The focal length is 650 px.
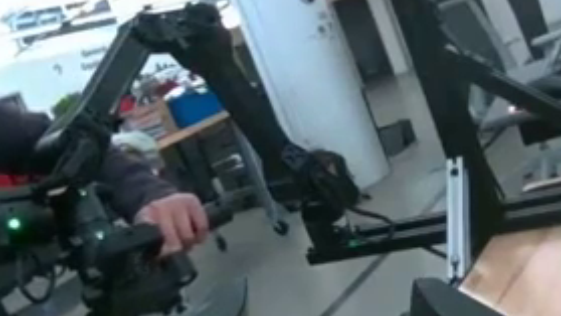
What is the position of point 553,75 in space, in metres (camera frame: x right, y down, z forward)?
(0.469, -0.141, 1.139)

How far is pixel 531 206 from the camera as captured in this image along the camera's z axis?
80.6cm

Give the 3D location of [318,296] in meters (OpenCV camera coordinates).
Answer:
(0.187, 0.685, 3.204)

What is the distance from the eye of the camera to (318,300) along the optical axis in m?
3.145

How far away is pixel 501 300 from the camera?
629mm

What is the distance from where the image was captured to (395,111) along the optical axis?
472.5 cm

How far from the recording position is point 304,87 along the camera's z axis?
13.793ft

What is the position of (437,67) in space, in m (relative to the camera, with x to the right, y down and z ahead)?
(0.182, -0.105, 0.772)

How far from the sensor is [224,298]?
0.310 feet

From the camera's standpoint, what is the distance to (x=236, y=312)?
0.090m

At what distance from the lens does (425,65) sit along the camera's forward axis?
77.6 cm

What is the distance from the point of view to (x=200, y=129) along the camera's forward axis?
3.645 m
